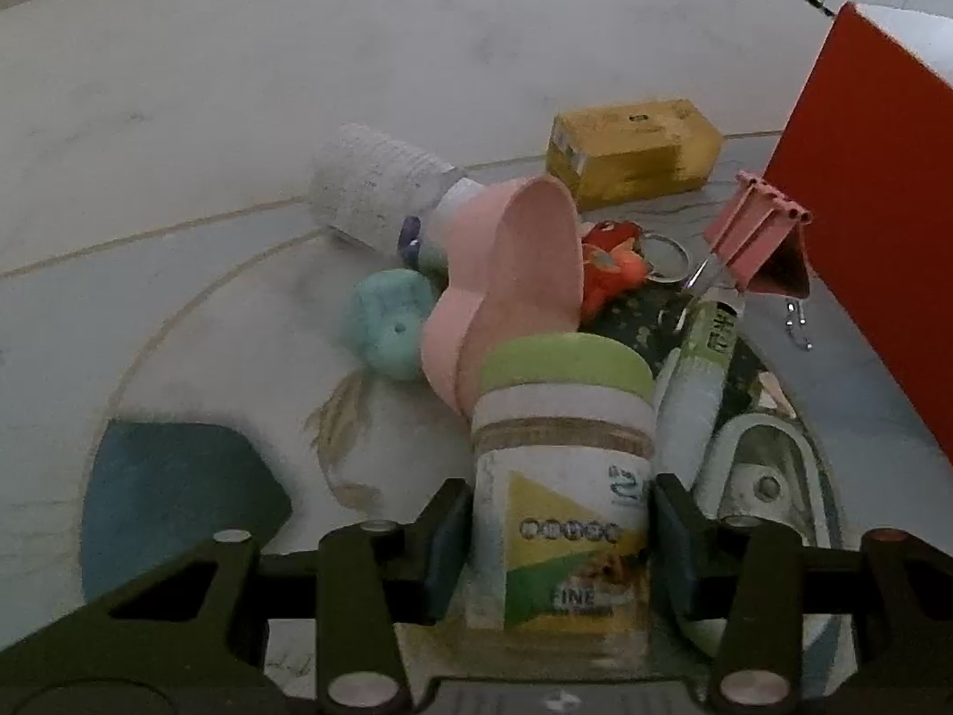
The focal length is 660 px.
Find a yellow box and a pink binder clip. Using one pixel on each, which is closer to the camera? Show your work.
Yellow box: at (635, 159), depth ≈ 24.8 cm
Pink binder clip: at (764, 234), depth ≈ 20.3 cm
Comparison: 20.3 < 24.8
Answer: pink binder clip
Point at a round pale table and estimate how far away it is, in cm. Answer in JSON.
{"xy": [122, 141], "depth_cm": 23.1}
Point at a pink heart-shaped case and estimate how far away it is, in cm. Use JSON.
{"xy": [514, 283], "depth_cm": 17.6}
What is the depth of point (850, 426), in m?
0.22
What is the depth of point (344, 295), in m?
0.21
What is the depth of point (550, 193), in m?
0.18
